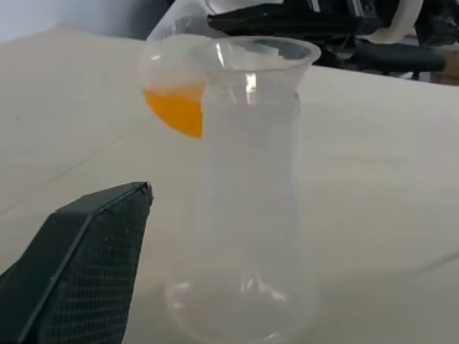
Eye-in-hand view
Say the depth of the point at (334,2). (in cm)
23.9

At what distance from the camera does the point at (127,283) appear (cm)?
9.0

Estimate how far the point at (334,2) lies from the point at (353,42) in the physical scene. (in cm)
2.2

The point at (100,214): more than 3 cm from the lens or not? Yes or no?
Yes.

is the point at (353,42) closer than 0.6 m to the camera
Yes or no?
Yes.

